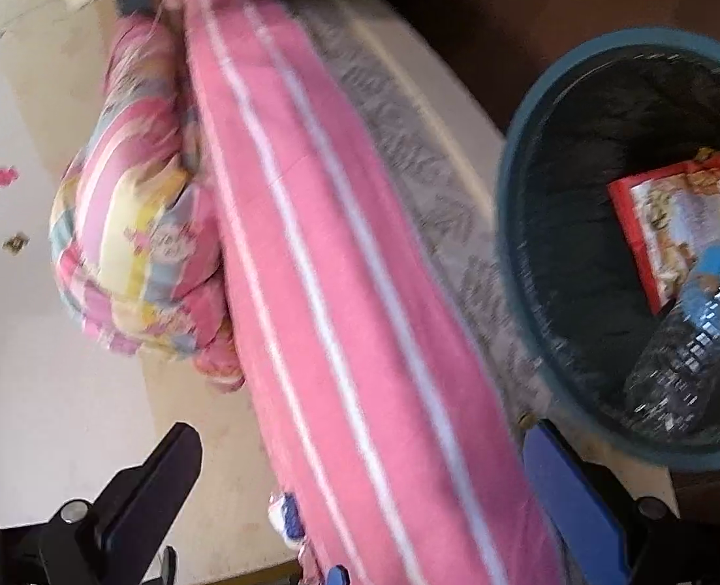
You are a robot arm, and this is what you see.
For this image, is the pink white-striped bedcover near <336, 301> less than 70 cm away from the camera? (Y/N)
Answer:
Y
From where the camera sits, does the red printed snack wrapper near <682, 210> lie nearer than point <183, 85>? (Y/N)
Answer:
Y
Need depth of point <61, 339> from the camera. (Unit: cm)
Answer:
192.9 cm
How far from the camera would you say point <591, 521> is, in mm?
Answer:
68 mm
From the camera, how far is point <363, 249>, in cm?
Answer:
34.4 cm
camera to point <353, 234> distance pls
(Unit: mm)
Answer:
349 mm
